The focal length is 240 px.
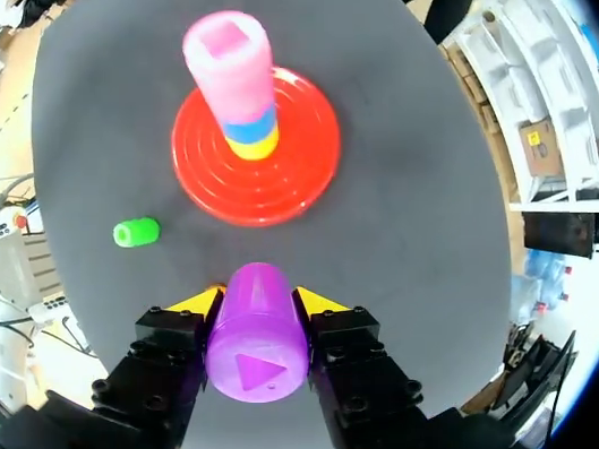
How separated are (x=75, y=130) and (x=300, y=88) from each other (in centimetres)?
31.6

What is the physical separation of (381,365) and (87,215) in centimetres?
33.8

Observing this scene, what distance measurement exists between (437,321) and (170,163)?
387 mm

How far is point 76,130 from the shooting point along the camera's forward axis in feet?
0.675

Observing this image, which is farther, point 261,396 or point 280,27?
point 280,27

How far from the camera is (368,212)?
0.248m

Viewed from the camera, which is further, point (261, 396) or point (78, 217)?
point (78, 217)

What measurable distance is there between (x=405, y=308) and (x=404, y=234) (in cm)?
9.2

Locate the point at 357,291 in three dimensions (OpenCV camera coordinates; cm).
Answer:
(6.5, 7.4, 25.4)

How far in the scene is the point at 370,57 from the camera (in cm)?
23.6

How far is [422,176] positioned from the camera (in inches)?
9.90

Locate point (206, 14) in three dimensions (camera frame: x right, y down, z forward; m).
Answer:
(-0.114, -0.284, 0.211)

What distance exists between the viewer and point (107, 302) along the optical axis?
0.751 feet

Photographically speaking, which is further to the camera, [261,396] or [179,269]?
[179,269]

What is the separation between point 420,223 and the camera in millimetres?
255

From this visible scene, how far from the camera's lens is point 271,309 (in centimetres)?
8.5

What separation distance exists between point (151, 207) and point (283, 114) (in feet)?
0.570

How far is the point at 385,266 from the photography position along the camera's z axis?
0.254 metres

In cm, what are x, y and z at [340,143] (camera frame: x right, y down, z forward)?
(4.5, -8.5, 24.0)

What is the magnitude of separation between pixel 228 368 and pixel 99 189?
282 mm

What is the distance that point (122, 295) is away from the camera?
0.757 feet
